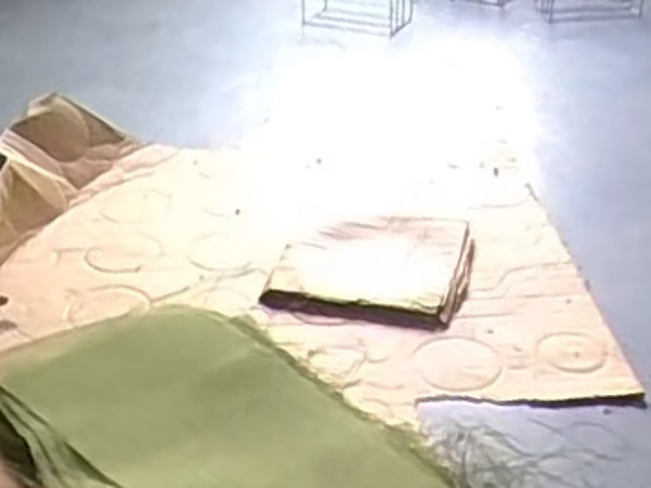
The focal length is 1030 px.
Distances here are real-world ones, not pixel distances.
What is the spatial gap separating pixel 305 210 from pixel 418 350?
45.6cm

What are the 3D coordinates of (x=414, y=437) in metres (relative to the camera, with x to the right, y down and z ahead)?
(0.107, 0.232, 1.229)

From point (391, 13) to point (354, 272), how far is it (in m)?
1.187

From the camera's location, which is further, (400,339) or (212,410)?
(400,339)

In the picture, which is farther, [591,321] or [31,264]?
[31,264]

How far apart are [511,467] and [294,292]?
0.444 metres

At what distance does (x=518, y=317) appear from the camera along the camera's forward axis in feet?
4.783

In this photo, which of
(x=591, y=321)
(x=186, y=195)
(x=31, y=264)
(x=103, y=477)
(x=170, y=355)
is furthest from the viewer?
(x=186, y=195)

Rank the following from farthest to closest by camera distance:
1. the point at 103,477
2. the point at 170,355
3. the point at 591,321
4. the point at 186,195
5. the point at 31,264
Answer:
the point at 186,195
the point at 31,264
the point at 591,321
the point at 170,355
the point at 103,477

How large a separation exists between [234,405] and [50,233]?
2.025 feet

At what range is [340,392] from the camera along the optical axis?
52.03 inches

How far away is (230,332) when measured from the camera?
140.1cm

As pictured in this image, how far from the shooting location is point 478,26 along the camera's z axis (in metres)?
2.550

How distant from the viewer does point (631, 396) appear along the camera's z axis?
4.290ft

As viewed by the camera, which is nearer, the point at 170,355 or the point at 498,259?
the point at 170,355

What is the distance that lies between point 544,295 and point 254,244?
516mm

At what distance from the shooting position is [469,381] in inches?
53.27

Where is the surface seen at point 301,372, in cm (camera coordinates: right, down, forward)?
(-3.1, 16.6, 133.1)

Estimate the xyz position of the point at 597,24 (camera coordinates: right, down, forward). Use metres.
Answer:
(0.638, -0.516, 2.405)

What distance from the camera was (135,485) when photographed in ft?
3.610

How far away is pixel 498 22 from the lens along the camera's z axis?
260.6cm

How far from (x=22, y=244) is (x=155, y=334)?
416 mm

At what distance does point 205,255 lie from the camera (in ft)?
5.690
